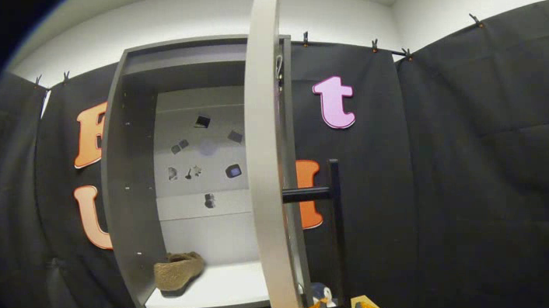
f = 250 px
Query: What's the as-the-crow-flies distance from the point at (365, 70) to the shelf at (219, 288)?
(A) 61.7 inches (B) 96.0 inches (C) 39.7 inches (D) 149.3 inches
Result: (C) 39.7 inches
Query: Please tell me the depth of the point at (211, 112) as seen from the camera.
(A) 28.8 inches (B) 95.2 inches (C) 52.4 inches (D) 173.0 inches
Result: (A) 28.8 inches
Query: Given the point at (535, 143) and the point at (354, 88), return the one farther from the camera.
(A) the point at (535, 143) (B) the point at (354, 88)
Result: (B) the point at (354, 88)
Query: How far is the point at (182, 98) from me, looking through this camera?
(A) 28.6 inches (B) 58.4 inches (C) 14.0 inches
Result: (A) 28.6 inches
Query: Work out whether the point at (365, 70) or the shelf at (219, 288) is the more distant one.
(A) the shelf at (219, 288) (B) the point at (365, 70)
Result: (B) the point at (365, 70)
